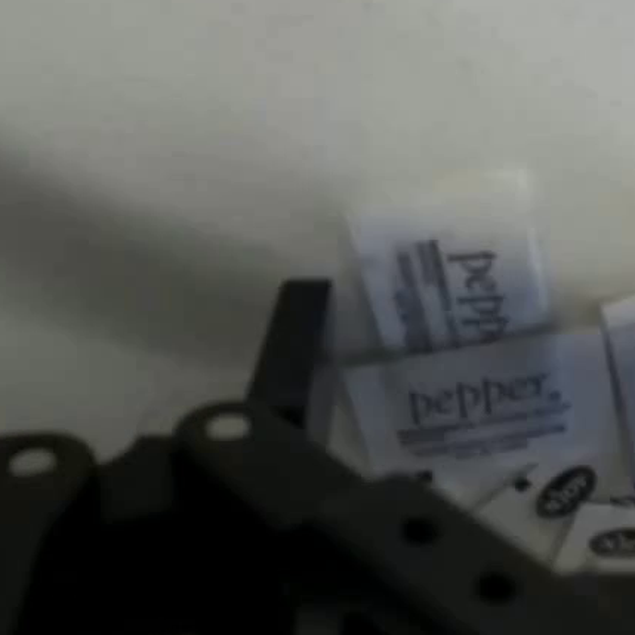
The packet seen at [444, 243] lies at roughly 15 centimetres from the camera.
